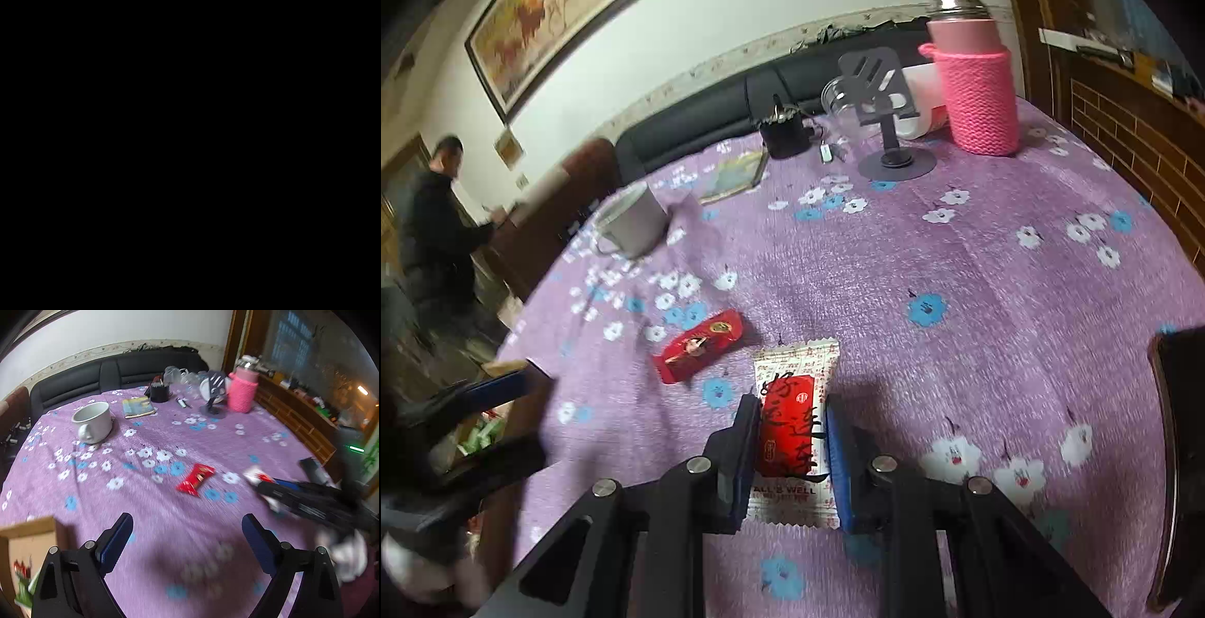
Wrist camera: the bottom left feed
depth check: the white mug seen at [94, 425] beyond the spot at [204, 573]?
Yes

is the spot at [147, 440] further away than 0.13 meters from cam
Yes

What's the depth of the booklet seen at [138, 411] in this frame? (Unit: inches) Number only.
13.5

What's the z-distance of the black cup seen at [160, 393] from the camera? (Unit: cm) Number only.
37.7

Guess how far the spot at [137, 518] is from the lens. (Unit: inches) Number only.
7.1

